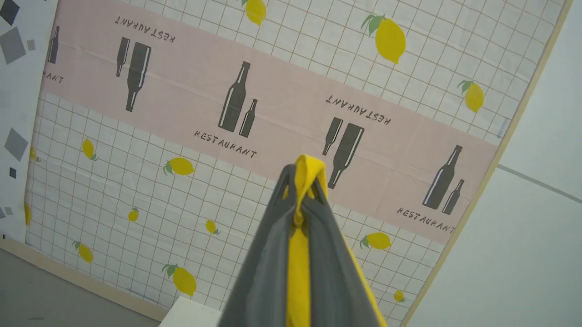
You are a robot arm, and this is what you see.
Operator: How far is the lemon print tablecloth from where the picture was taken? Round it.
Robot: 0.64 m.
